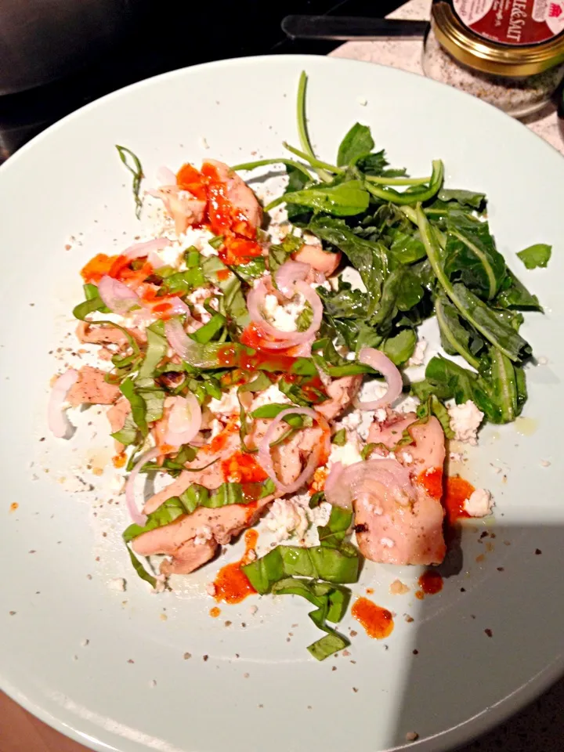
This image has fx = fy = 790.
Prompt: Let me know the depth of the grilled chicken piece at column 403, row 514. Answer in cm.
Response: 31.7 cm

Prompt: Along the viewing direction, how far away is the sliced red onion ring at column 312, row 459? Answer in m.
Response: 0.329 m

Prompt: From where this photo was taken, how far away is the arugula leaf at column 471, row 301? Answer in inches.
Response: 13.3 in

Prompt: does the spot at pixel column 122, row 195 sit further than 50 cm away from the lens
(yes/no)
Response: No

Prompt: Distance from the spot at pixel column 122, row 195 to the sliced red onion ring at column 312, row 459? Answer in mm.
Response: 161 mm

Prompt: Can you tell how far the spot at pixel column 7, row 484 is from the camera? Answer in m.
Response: 0.328 m

